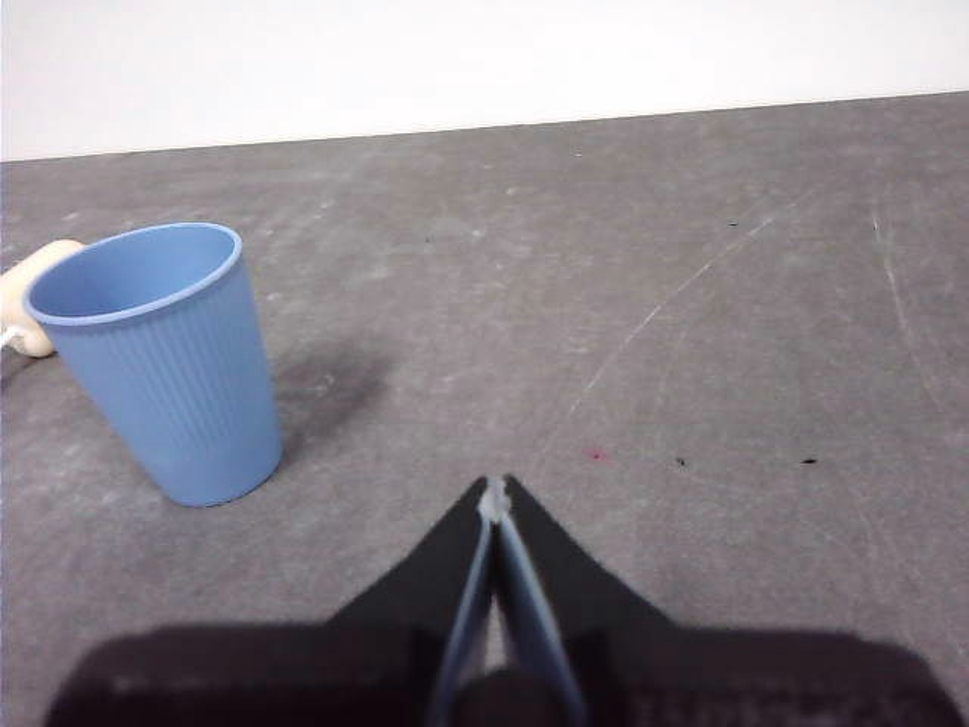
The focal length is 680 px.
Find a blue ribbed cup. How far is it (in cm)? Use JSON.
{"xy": [146, 311], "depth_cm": 24.3}
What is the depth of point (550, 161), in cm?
62.6
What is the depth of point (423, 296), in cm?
44.5
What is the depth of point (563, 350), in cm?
37.5
